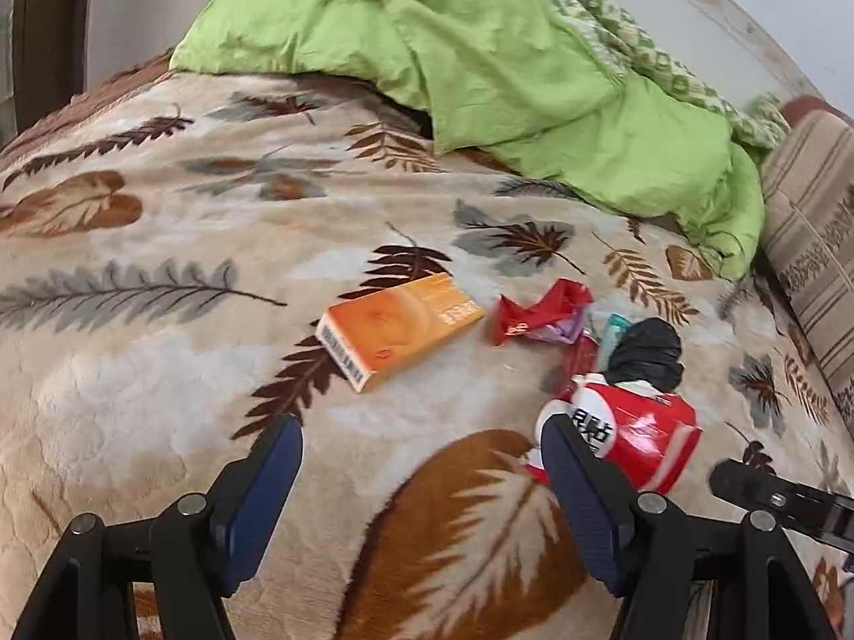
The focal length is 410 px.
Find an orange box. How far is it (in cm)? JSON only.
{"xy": [396, 327], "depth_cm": 23.5}
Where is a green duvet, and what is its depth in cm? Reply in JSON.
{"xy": [458, 61], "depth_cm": 45.7}
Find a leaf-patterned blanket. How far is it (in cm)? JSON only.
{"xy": [89, 374], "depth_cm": 16.3}
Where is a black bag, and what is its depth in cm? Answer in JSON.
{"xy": [648, 358], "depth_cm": 23.0}
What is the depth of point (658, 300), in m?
0.417
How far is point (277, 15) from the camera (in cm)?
44.3
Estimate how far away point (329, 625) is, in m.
0.128
